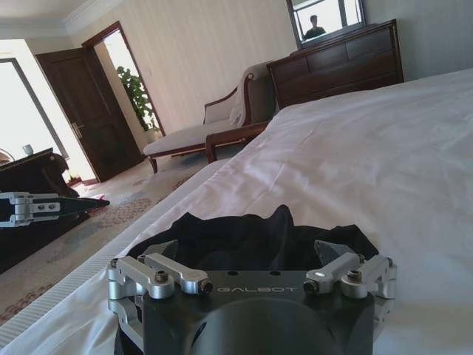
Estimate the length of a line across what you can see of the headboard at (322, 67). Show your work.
Real size ≈ 111.9 cm
Endpoints: (273, 79), (399, 50)
Size in pixels = √((399 − 273)² + (79 − 50)²) = 129 px
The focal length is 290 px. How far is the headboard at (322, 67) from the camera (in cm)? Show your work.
Depth = focal length × real size ÷ size in pixels = 290 × 111.9 ÷ 129 = 251.6 cm
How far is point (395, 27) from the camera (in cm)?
232.0
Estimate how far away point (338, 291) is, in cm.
13.5
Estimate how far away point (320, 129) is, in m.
0.92
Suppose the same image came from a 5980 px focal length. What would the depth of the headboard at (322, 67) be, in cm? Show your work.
Depth = focal length × real size ÷ size in pixels = 5980 × 111.9 ÷ 129 = 5187.3 cm
